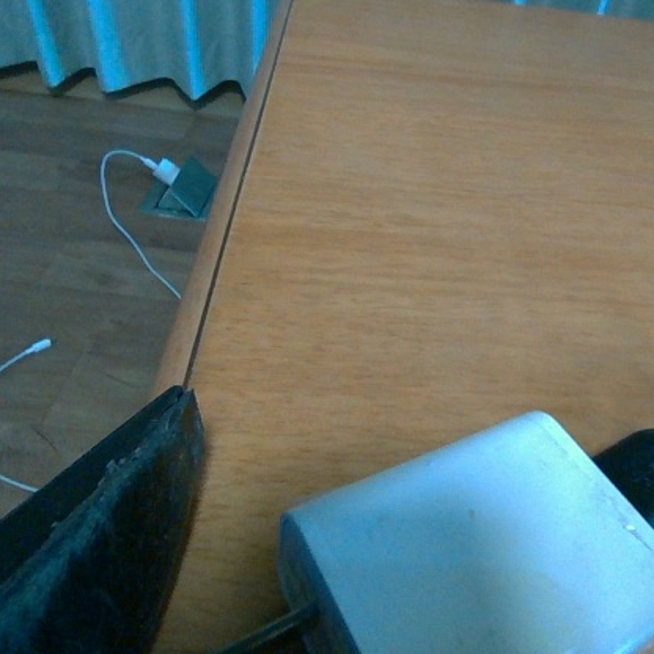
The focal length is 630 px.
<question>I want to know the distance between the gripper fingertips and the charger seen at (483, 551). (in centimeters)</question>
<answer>2.4</answer>
